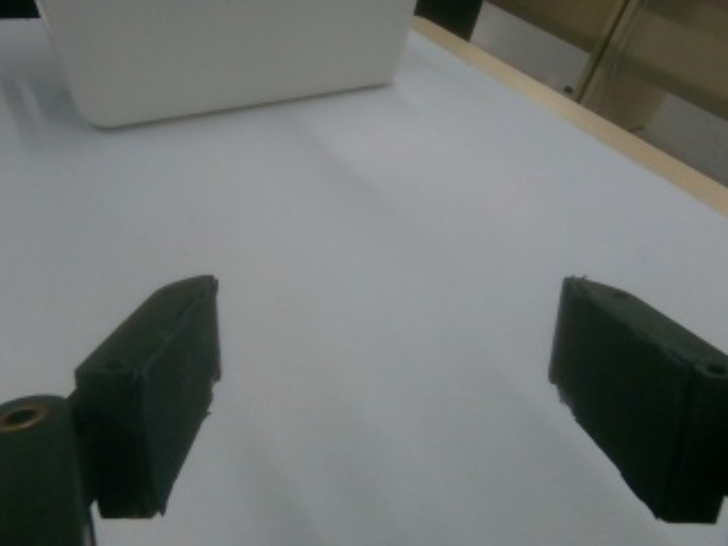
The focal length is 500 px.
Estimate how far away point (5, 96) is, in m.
0.350
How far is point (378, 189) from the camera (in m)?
0.328
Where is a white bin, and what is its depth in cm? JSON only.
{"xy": [217, 53], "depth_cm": 33.6}
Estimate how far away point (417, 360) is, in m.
0.233
